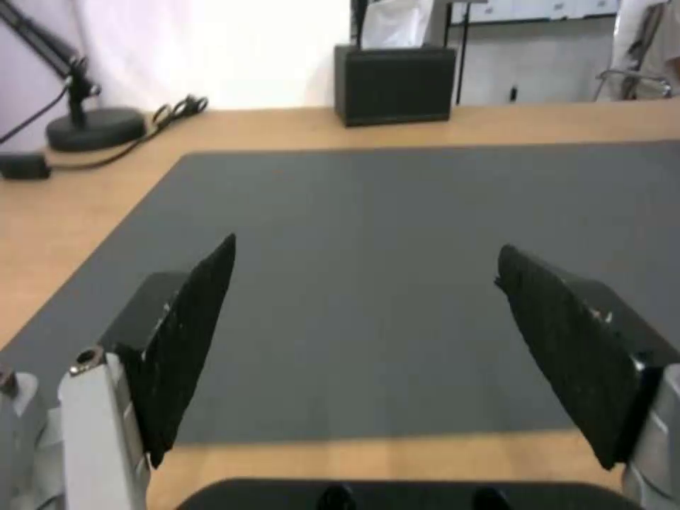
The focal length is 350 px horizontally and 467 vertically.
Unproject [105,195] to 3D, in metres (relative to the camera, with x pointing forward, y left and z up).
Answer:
(0.412, 0.283, 0.056)

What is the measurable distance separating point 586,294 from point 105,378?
116 millimetres

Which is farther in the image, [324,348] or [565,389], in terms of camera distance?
[324,348]

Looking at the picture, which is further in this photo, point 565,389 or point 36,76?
point 36,76

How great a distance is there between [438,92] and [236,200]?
1.344ft

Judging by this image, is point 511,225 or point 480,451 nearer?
point 480,451

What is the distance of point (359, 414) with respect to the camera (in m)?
0.195

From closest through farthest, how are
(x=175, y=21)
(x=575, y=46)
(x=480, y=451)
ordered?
(x=480, y=451) → (x=175, y=21) → (x=575, y=46)

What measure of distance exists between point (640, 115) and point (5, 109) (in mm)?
1280

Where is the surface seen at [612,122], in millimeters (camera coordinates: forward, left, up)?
(620, -495, 184)

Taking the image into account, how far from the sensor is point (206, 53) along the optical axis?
704 mm

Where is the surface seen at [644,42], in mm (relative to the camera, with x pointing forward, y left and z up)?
(1840, -1643, 868)

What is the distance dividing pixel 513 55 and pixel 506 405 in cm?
319.3

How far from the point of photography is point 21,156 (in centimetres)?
44.3

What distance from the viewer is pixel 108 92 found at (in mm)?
722

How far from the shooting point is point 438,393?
0.205m

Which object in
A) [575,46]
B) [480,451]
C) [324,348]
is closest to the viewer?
[480,451]

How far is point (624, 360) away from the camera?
7.5 cm

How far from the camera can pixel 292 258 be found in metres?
0.308

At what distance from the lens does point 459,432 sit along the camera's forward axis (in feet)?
0.615

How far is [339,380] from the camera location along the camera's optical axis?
21.3 cm

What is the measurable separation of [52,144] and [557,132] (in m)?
0.822

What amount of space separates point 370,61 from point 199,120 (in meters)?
0.345
